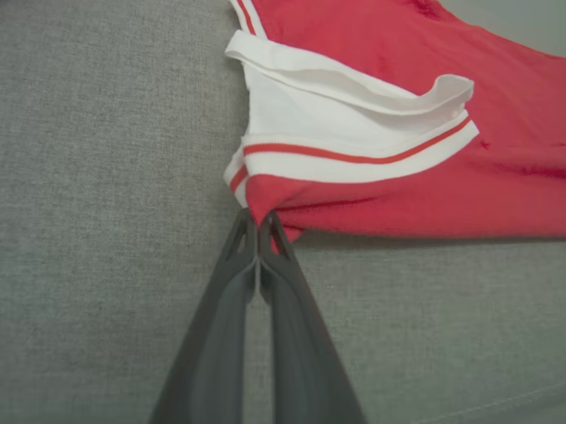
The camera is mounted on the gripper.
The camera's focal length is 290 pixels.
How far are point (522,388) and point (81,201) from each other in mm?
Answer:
264
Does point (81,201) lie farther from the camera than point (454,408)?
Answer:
no
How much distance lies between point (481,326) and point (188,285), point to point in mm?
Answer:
165
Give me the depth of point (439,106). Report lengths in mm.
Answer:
183
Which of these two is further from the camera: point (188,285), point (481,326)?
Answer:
point (481,326)
